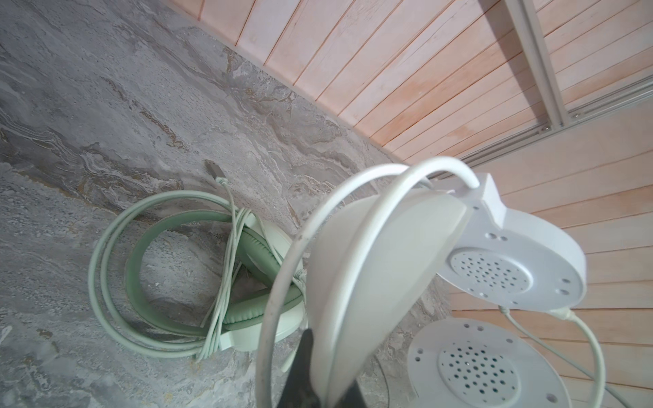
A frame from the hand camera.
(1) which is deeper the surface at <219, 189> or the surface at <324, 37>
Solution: It's the surface at <324, 37>.
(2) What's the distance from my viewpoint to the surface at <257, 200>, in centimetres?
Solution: Maybe 38.8 cm.
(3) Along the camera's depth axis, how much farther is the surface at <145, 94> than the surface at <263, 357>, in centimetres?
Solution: About 23.2 cm.
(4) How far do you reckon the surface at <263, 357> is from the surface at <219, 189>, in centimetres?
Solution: I'd say 30.4 cm.
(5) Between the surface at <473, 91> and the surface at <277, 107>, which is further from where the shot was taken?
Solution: The surface at <473, 91>, I'd say.
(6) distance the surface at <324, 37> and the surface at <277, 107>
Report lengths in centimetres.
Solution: It comes to 16.4 cm.
